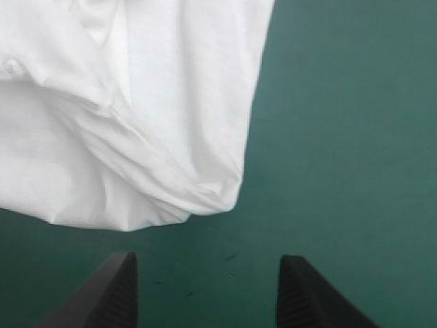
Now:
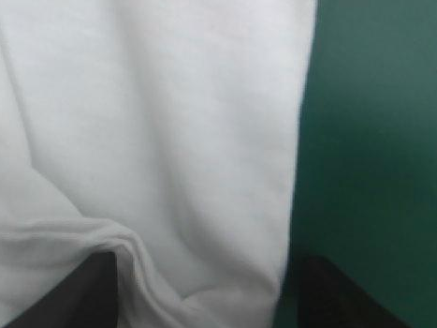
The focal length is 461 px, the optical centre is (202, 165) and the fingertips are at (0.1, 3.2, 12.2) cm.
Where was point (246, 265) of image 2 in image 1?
[224, 165]
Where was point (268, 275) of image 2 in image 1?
[235, 172]
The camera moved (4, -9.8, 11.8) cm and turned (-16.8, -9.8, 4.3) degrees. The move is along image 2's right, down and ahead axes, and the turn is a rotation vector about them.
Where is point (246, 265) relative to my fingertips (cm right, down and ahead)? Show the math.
Match in image 1: (224, 165)
Lens distortion: small
Corrected for the turn = (224, 165) rotated by (16.8, 9.8, -4.3) degrees = (302, 19)
Shift in y = 19 - 265 = -246 px
Pixels from centre = 19 - 165 = -146 px
Depth = (focal length * move down - pixels from centre * move ahead) / shift = (461 * (-9.8) - (-146) * 11.8) / (-246) = (-4517.8 - (-1722.8)) / (-246) = -2795 / (-246) = 11.4 cm
Right of the camera = (x - centre x) * depth / focal length = (246 - 202) * 11.4 / 461 = 1.1 cm
Down from the camera = (y - centre y) * depth / focal length = (265 - 165) * 11.4 / 461 = 2.5 cm
From the fingertips = (right, down, depth) - fingertips = (1.1, 2.5, 11.4) - (0.1, 3.2, 12.2) = (1.0, -0.7, -0.8) cm
Between the fingers? maybe
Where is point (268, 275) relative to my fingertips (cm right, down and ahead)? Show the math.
Match in image 1: (235, 172)
Lens distortion: small
Corrected for the turn = (235, 172) rotated by (16.8, 9.8, -4.3) degrees = (315, 26)
Shift in y = 26 - 275 = -249 px
Pixels from centre = 26 - 165 = -139 px
Depth = (focal length * move down - pixels from centre * move ahead) / shift = (461 * (-9.8) - (-139) * 11.8) / (-249) = (-4517.8 - (-1640.2)) / (-249) = -2877.6 / (-249) = 11.6 cm
Right of the camera = (x - centre x) * depth / focal length = (268 - 202) * 11.6 / 461 = 1.7 cm
Down from the camera = (y - centre y) * depth / focal length = (275 - 165) * 11.6 / 461 = 2.8 cm
From the fingertips = (right, down, depth) - fingertips = (1.7, 2.8, 11.6) - (0.1, 3.2, 12.2) = (1.6, -0.4, -0.6) cm
Between the fingers? yes
